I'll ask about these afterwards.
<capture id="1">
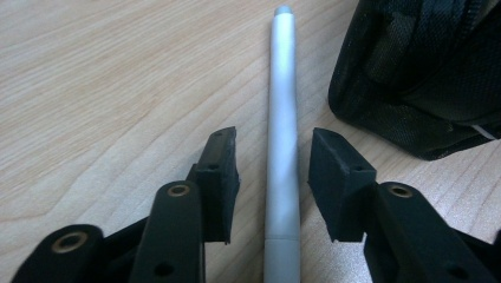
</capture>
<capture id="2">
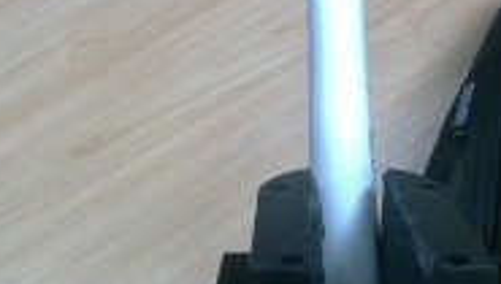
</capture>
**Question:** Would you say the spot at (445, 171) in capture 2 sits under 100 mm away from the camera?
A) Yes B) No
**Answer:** B) No

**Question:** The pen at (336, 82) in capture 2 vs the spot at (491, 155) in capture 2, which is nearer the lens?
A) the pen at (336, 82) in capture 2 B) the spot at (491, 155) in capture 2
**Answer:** A) the pen at (336, 82) in capture 2

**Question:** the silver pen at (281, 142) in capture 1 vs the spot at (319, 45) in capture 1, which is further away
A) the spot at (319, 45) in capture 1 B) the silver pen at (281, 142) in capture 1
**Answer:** A) the spot at (319, 45) in capture 1

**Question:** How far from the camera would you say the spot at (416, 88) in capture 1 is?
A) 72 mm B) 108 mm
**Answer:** A) 72 mm

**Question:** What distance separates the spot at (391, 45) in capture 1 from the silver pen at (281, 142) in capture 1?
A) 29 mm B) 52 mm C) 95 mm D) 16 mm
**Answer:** B) 52 mm

